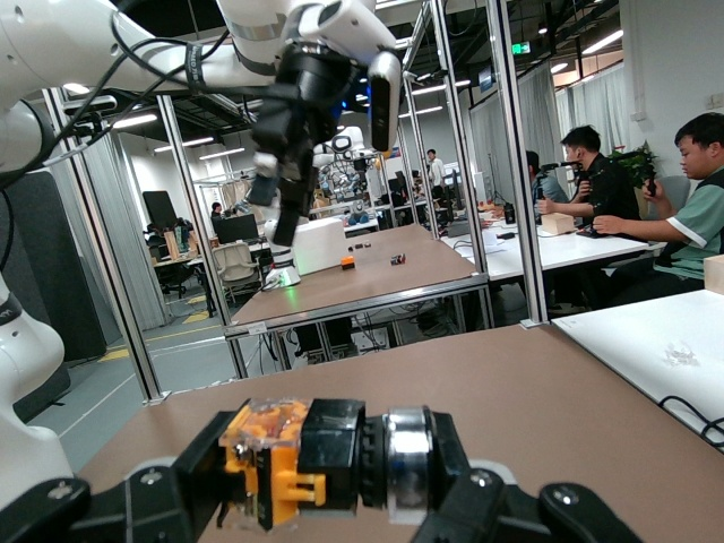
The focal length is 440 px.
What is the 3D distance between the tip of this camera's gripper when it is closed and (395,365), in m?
1.04

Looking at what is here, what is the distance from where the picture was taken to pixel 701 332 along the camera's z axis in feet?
3.27

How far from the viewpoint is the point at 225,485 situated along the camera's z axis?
5.04 inches

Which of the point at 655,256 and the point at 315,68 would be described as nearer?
the point at 315,68

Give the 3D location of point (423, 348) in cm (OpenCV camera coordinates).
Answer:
(16.8, 21.6, 125.0)

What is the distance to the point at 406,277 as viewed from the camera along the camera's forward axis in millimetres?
2160

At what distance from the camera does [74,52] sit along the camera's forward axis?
1.662 feet

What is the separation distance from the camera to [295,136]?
40.9cm

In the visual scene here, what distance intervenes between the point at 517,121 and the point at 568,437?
0.79m

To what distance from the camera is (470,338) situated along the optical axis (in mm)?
1253

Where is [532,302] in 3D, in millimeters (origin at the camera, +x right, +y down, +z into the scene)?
(480, 84, 1252)

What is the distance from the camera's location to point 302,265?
2768 millimetres

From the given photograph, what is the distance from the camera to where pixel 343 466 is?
0.12m

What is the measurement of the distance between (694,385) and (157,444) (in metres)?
1.14

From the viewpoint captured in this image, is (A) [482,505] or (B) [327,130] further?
(B) [327,130]

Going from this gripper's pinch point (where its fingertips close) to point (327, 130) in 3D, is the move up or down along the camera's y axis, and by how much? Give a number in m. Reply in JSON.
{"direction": "up", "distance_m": 0.206}

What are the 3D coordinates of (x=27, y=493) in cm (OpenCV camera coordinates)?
(-8.0, 5.2, 10.3)

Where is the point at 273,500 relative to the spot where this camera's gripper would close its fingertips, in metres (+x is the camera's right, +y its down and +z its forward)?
(-0.016, 0.006, -0.039)

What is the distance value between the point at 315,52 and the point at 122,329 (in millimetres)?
1092

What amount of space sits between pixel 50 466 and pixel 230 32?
628 mm

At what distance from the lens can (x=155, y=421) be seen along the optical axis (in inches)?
45.31

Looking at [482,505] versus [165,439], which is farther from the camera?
[165,439]

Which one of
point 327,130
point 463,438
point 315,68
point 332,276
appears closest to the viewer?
point 315,68

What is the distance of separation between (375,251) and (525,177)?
200.7cm

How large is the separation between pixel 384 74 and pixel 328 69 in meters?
0.05

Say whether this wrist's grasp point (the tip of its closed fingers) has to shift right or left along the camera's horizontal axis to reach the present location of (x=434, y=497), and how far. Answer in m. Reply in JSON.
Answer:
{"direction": "right", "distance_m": 0.031}

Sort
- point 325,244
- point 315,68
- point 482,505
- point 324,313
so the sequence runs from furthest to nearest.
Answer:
1. point 325,244
2. point 324,313
3. point 315,68
4. point 482,505
